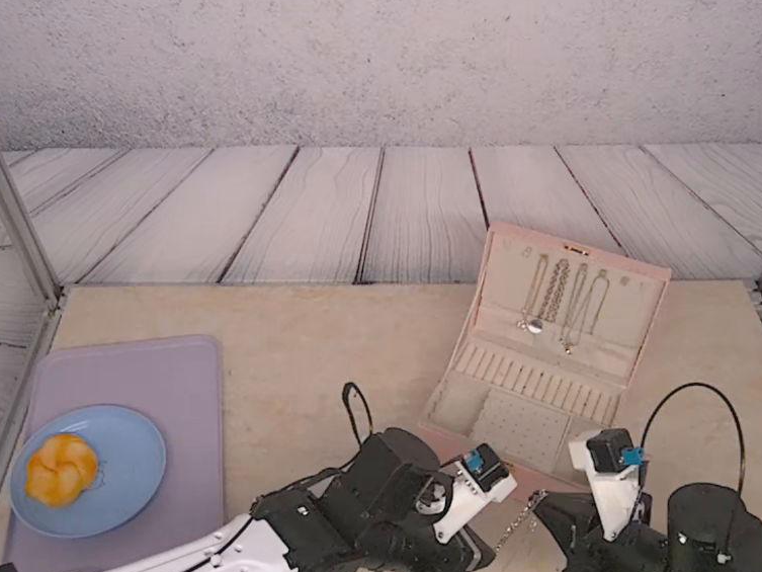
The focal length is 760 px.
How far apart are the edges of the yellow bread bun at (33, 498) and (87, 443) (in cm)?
9.2
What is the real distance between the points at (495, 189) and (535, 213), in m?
0.078
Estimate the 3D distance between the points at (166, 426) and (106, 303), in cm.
30.1
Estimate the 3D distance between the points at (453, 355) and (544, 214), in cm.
29.7
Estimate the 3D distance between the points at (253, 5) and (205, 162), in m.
0.244
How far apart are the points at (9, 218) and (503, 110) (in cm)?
73.0
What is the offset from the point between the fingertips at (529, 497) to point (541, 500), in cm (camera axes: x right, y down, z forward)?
0.8, -0.1, -1.8
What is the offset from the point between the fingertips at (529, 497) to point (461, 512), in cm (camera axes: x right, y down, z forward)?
-7.4, 0.2, -5.7
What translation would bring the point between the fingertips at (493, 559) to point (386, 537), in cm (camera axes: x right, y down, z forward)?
-11.1, -5.1, -11.1
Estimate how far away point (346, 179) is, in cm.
112.0
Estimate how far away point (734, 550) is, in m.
0.551
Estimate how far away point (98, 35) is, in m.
0.958
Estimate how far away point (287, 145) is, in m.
1.078
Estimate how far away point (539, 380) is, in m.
1.029
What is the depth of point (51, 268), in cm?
123.8
